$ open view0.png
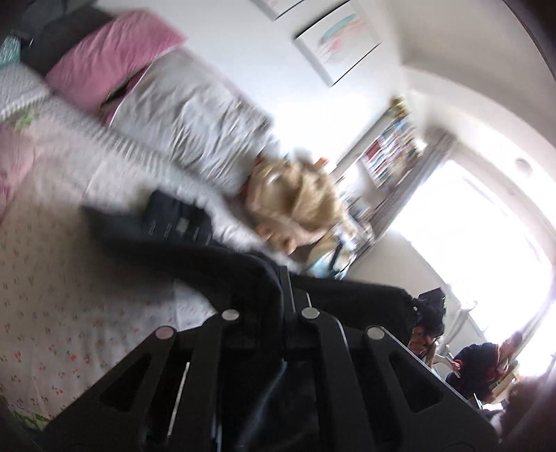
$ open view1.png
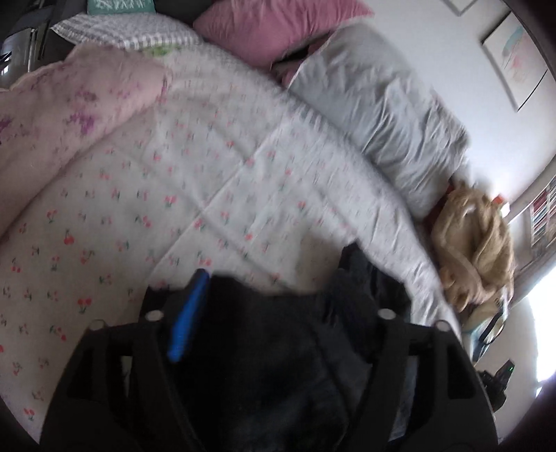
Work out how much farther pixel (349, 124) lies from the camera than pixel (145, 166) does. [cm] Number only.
37
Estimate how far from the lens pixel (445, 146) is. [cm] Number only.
63
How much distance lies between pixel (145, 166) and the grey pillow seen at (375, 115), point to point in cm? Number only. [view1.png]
63
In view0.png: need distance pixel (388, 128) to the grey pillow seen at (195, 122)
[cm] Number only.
191
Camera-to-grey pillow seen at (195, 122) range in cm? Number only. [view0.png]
83
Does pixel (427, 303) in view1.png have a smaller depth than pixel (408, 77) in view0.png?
yes
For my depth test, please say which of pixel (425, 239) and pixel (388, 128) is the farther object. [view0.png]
pixel (425, 239)
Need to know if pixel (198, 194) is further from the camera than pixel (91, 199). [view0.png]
yes
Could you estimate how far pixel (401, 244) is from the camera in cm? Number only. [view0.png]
236
